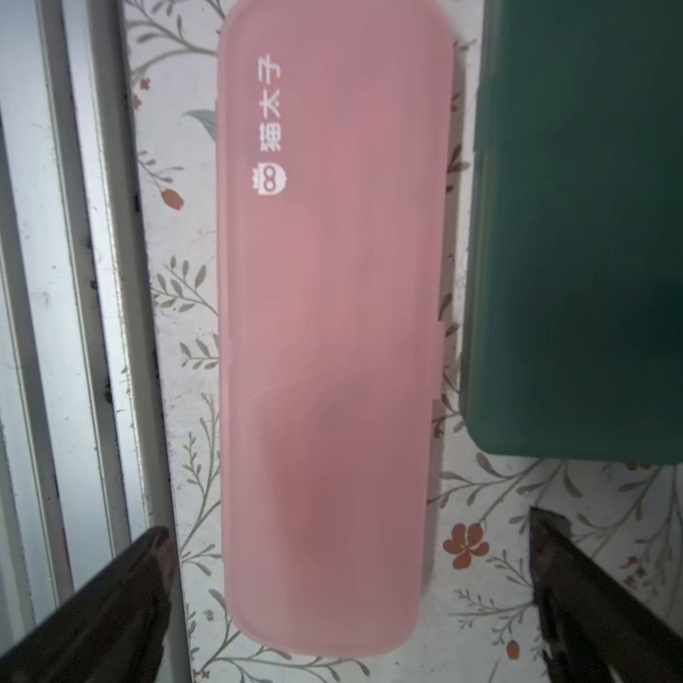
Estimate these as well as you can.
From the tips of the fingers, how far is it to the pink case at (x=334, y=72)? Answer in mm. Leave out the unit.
128

